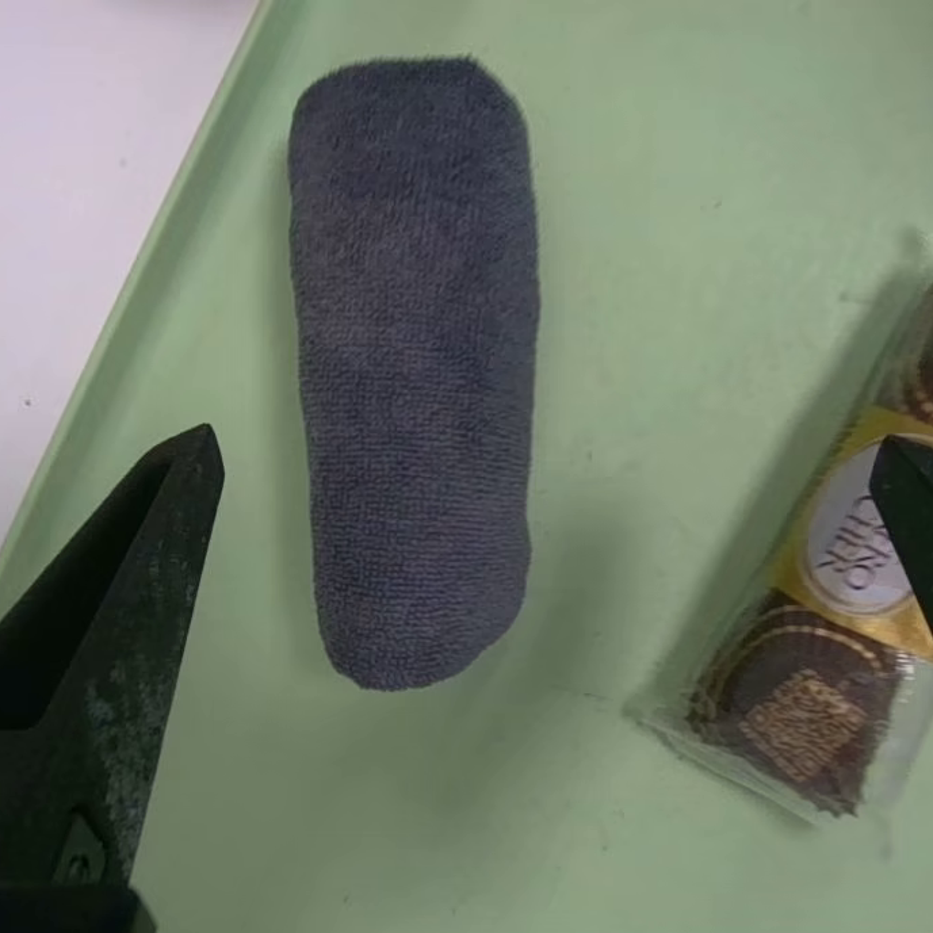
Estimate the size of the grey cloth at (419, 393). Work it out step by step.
Physical size ≈ 12.2 cm
Opposite edges: (404, 61), (433, 681)
Apparent size = sqrt((433 - 404)^2 + (681 - 61)^2) = 621 px
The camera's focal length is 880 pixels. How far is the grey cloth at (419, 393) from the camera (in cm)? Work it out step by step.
Depth = focal length * physical size / apparent size = 880 * 12.2 / 621 = 17.3 cm
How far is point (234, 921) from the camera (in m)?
0.226
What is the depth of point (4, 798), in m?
0.066
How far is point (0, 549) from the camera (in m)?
0.226
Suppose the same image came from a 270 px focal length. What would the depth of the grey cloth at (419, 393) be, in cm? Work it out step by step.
Depth = focal length * physical size / apparent size = 270 * 12.2 / 621 = 5.3 cm
